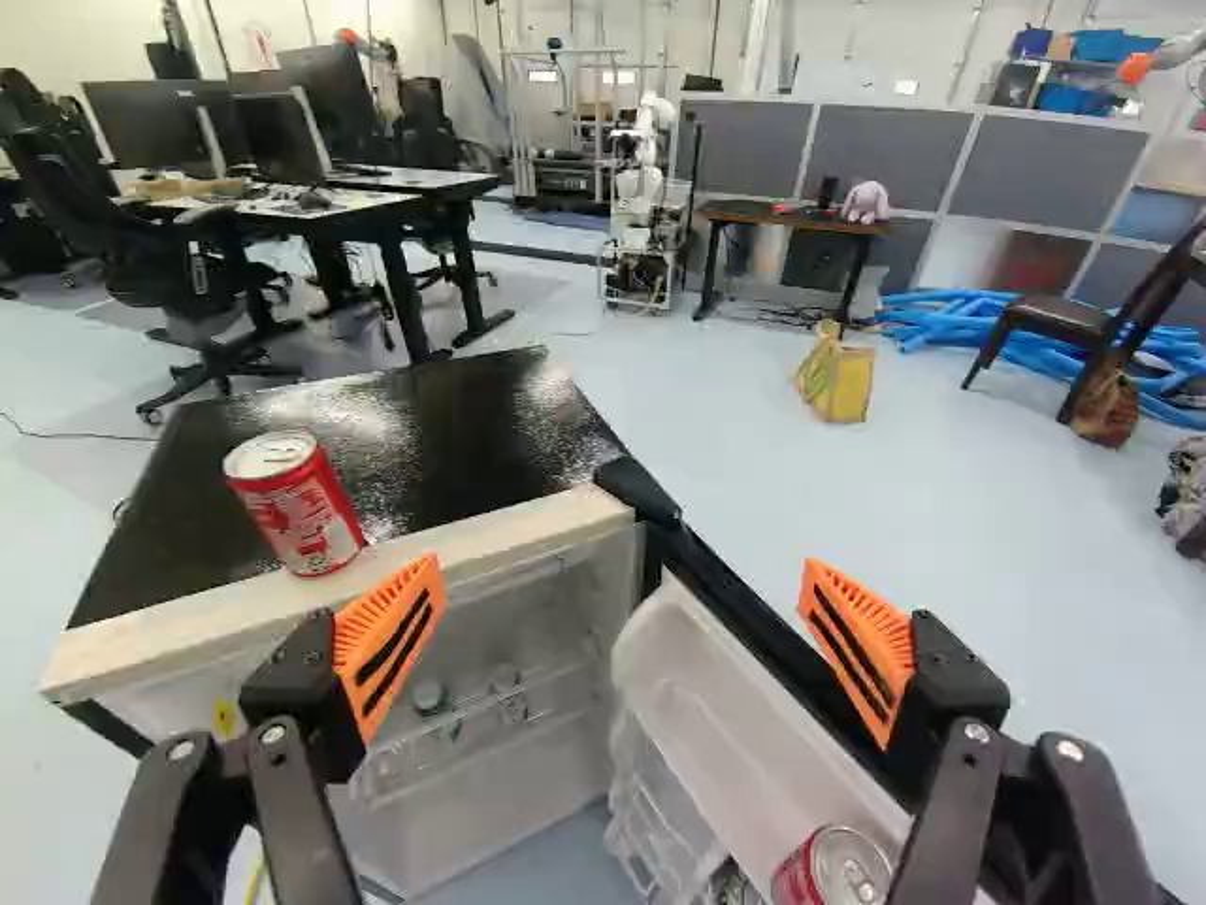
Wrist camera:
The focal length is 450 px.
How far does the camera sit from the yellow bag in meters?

1.971 m.

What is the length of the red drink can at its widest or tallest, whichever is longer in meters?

0.110 m.

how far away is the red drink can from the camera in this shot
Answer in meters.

0.306 m.

